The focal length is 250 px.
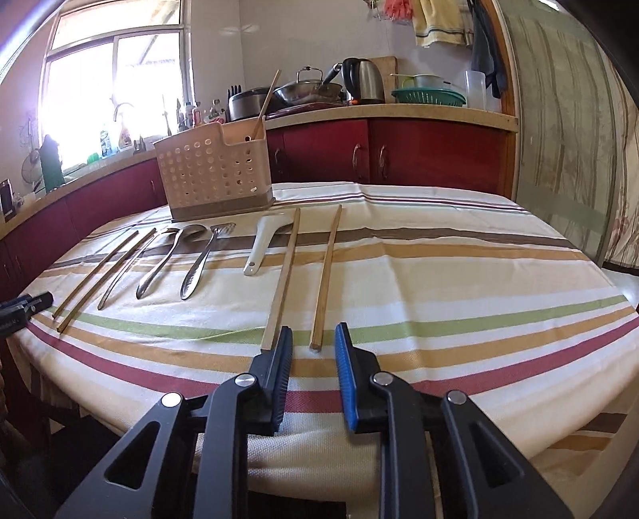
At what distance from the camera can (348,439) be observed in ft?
0.267

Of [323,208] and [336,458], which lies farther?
[323,208]

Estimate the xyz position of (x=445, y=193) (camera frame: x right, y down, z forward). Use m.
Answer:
(0.243, -0.146, 0.381)

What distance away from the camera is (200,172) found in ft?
1.054

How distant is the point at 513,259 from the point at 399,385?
0.210 metres

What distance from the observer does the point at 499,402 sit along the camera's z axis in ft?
0.256

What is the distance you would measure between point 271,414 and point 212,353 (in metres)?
0.079

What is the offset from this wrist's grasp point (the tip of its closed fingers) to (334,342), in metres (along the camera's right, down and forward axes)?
(0.011, 0.001, 0.001)

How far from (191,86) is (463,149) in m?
1.712

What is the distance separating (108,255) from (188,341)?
0.286 metres

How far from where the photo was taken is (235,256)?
0.230 meters

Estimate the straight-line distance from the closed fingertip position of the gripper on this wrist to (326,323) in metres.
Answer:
0.017

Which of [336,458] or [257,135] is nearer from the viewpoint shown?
[336,458]

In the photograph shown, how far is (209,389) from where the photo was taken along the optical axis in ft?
0.349

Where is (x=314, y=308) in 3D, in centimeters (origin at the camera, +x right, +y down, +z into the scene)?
(0.2, 2.2, 15.5)

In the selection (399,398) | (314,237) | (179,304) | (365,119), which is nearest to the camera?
(399,398)

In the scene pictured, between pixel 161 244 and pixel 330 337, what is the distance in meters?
0.271

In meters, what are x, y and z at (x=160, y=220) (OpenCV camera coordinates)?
(-0.292, -0.103, 0.401)

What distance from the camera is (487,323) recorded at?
0.403 ft

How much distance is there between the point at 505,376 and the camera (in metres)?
0.089

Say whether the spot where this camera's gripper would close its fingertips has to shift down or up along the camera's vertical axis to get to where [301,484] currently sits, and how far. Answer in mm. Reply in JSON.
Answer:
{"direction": "down", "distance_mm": 42}

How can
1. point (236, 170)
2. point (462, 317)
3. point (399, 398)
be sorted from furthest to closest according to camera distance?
point (236, 170) > point (462, 317) > point (399, 398)

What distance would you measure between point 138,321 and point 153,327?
0.022 metres

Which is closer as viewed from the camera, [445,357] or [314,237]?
[445,357]

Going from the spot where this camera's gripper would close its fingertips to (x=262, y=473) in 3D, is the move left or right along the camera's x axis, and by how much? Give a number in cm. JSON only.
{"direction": "left", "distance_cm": 2.0}

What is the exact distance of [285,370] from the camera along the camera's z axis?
0.299 ft

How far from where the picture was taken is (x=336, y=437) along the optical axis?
0.271ft
